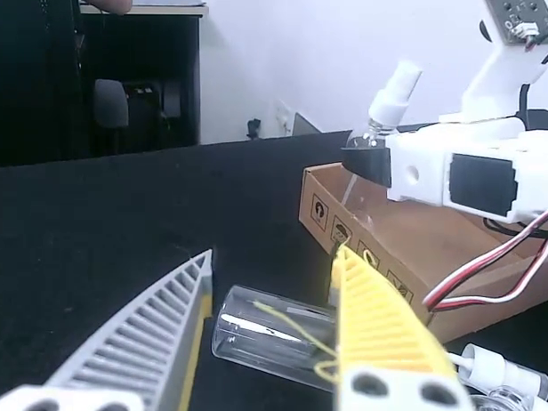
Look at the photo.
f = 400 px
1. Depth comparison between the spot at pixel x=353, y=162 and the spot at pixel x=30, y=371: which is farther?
spot at pixel x=353, y=162
